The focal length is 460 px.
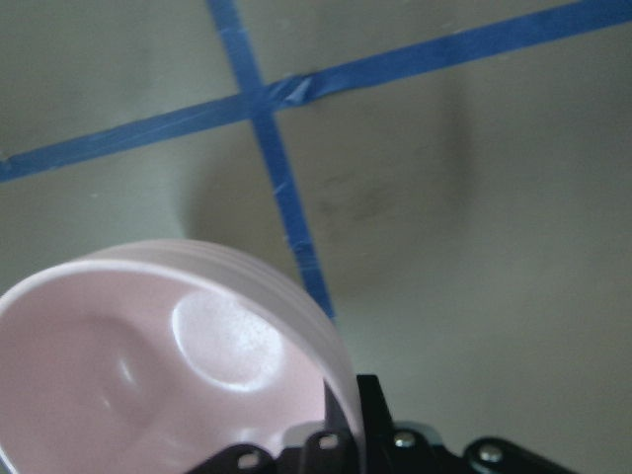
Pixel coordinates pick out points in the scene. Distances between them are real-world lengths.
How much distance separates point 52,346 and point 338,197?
11.1 centimetres

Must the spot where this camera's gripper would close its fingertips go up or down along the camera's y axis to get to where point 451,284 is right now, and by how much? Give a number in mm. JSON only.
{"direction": "up", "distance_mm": 38}

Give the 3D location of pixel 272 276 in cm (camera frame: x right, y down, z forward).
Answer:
(-1.4, 1.1, 13.7)

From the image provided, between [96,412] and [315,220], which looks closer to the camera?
[96,412]

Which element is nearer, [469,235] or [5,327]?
[5,327]

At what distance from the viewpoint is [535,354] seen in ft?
0.66

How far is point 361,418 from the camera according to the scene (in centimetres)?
13.0

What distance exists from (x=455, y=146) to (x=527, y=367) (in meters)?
0.11

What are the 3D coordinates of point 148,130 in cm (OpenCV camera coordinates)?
(-6.6, -4.3, 18.1)

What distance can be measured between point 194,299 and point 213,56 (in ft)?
0.29

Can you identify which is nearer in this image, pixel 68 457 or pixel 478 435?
pixel 68 457

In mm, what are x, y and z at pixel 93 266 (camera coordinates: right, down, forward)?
(-58, 7, 118)

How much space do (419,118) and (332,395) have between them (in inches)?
3.90

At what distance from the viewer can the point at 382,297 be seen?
0.656 ft

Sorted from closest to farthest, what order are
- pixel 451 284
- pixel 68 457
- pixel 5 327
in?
pixel 5 327 < pixel 68 457 < pixel 451 284

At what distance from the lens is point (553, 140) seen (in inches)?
6.31

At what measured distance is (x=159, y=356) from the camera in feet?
0.57

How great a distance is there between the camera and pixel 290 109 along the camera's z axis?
169mm

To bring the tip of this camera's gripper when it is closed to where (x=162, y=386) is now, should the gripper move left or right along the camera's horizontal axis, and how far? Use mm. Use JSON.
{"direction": "left", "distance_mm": 71}

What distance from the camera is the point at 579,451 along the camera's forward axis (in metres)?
0.22

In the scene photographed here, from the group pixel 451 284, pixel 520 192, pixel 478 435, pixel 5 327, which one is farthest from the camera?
pixel 478 435

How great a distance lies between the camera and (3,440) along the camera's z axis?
13.3 cm

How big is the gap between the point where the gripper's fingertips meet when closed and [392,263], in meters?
0.06

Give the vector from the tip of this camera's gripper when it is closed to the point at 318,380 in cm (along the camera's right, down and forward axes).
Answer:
(-1.2, -0.6, 0.7)

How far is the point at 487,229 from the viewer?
17.8cm

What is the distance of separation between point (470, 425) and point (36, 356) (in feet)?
0.63

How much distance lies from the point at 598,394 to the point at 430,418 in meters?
0.08
